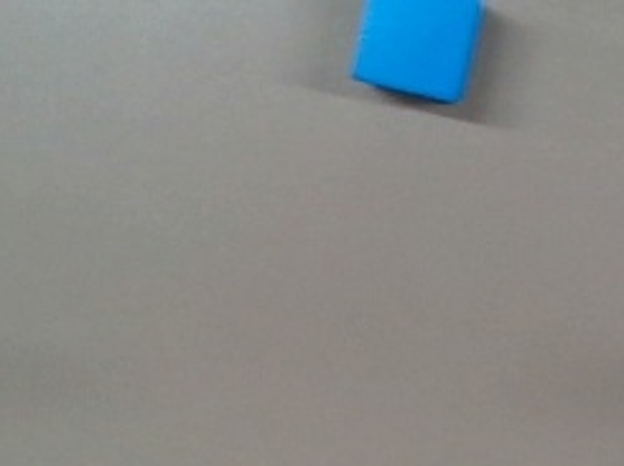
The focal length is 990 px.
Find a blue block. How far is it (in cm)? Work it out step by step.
Position in the image: (421, 31)
Endpoints: (364, 23), (475, 49)
Span in pixels = √((475 - 364)² + (49 - 23)²) = 114 px
Actual span ≈ 5.0 cm
Distance from the camera = focal length × actual span / span in pixels = 990 × 5.0 / 114 = 43.4 cm
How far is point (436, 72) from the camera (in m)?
0.437
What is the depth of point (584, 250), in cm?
49.7
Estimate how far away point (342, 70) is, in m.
0.482
